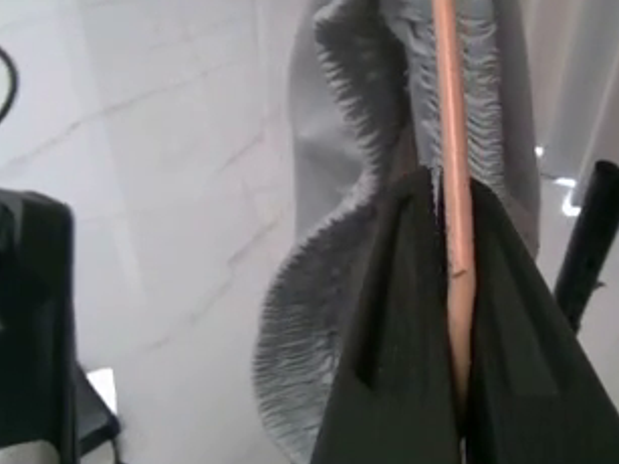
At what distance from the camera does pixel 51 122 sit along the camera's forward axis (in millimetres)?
1988

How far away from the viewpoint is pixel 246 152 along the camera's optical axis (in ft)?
6.100

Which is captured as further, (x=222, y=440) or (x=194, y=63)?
(x=194, y=63)

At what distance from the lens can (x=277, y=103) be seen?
2.027 m

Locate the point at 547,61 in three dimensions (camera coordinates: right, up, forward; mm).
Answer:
(641, 461, 1684)

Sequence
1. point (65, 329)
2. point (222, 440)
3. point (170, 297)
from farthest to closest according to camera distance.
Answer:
point (170, 297), point (222, 440), point (65, 329)

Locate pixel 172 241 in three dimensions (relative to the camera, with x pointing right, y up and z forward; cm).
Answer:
(-32.2, -1.9, 160.2)

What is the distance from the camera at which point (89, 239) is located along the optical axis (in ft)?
5.300

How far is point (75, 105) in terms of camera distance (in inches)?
80.41

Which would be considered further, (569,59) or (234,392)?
(569,59)

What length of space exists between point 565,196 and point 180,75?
4.180 ft

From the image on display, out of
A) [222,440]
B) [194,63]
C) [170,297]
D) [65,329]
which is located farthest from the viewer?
[194,63]

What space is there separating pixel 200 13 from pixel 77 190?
1.078m

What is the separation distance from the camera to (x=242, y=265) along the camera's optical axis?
5.055ft

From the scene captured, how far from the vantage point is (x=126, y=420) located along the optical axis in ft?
4.116

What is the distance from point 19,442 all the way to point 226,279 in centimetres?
114.5

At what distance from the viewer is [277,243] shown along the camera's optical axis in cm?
158.7

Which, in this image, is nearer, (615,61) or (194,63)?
(615,61)

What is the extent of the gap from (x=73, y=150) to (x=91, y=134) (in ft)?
0.276

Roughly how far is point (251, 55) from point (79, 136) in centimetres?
65.7

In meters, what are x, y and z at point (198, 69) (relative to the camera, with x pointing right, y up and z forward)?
(-0.363, 0.542, 2.203)

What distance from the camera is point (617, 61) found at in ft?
4.690

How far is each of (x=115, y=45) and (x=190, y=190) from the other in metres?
0.882
